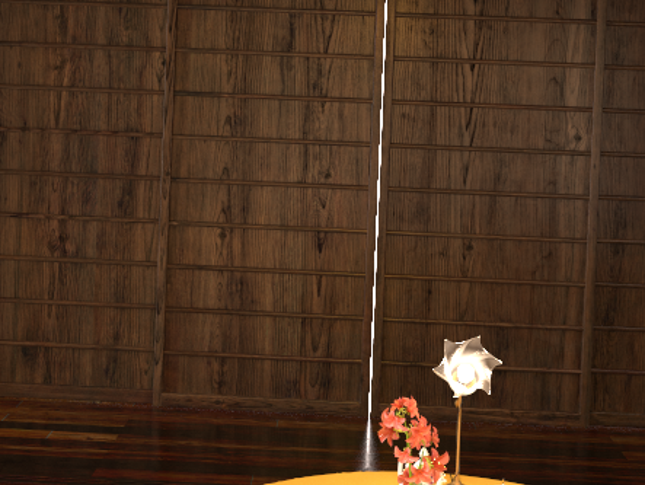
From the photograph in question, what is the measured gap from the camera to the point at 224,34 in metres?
5.65

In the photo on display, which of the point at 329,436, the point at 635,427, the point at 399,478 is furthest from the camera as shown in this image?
the point at 635,427

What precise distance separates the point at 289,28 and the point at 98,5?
0.86m

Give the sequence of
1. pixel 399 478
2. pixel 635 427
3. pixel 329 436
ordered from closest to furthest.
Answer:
1. pixel 399 478
2. pixel 329 436
3. pixel 635 427

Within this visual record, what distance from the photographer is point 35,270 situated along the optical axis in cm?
583

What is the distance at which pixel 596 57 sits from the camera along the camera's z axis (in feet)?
18.4

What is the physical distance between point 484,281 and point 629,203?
0.73 metres

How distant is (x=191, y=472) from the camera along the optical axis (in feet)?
16.0

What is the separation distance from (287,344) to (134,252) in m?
0.80

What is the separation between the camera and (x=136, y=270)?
5.82 metres

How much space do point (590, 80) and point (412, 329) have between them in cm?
135

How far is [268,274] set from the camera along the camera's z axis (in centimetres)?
577

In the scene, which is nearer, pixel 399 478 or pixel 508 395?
pixel 399 478

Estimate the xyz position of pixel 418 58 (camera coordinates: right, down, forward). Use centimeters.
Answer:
(42, -80, 563)

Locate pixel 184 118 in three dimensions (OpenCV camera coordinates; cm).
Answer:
(-61, -55, 569)

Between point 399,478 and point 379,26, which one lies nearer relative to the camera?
point 399,478

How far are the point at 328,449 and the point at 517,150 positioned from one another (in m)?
1.53

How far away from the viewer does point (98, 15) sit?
224 inches

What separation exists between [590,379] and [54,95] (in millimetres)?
2687

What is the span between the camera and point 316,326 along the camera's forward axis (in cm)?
579

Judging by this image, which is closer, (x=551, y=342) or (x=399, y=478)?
(x=399, y=478)

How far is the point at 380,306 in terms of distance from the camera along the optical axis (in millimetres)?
5754

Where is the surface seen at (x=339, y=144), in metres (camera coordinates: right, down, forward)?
(0.08, -0.43, 5.68)
